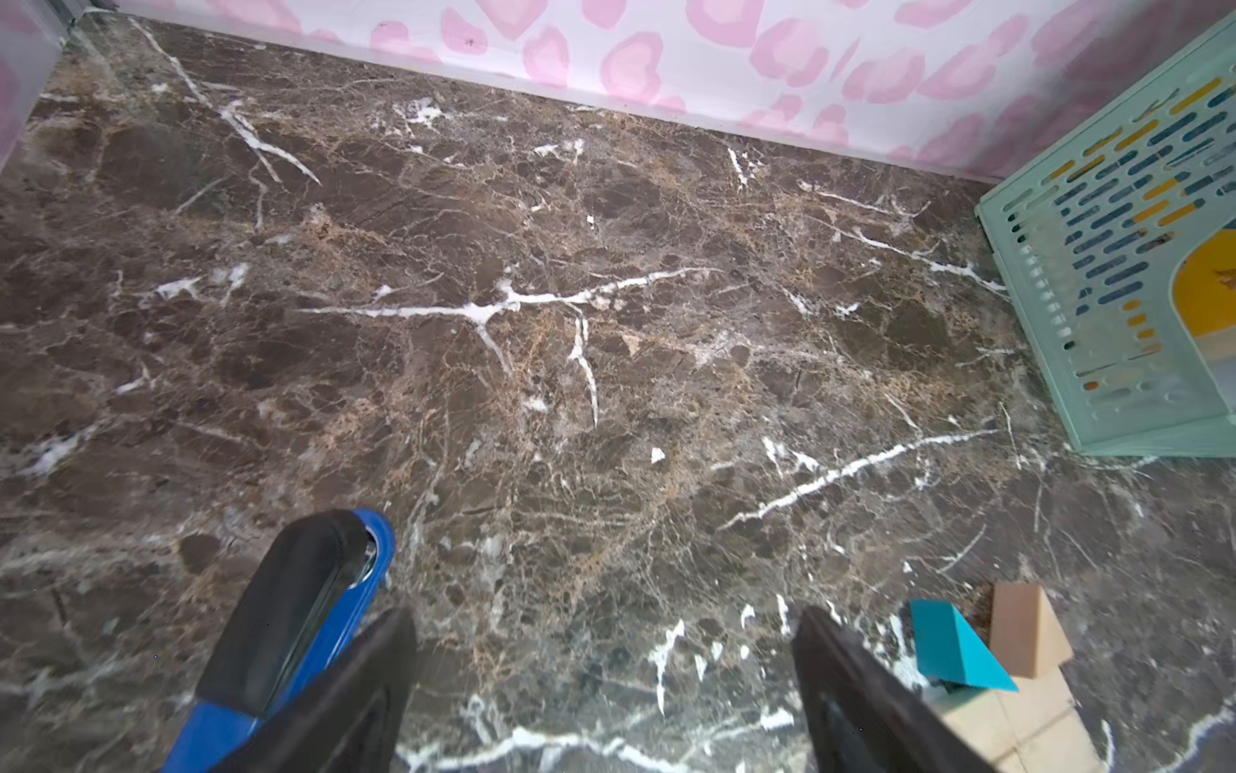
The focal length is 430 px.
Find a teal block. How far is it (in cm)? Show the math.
Location: (955, 656)
Endpoints: (926, 676), (977, 636)
Size in the image = sqrt((977 - 926)^2 + (676 - 636)^2) = 65 px
Actual size: about 3.8 cm
Distance from the camera = focal length * actual size / size in the image = 430 * 3.8 / 65 = 25.1 cm
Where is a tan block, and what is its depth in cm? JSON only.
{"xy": [1036, 706], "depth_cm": 27.2}
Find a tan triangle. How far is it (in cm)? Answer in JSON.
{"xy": [1032, 648], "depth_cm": 27.4}
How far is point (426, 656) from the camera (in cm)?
21.0
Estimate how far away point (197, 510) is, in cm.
20.7
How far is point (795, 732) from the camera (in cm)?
24.2
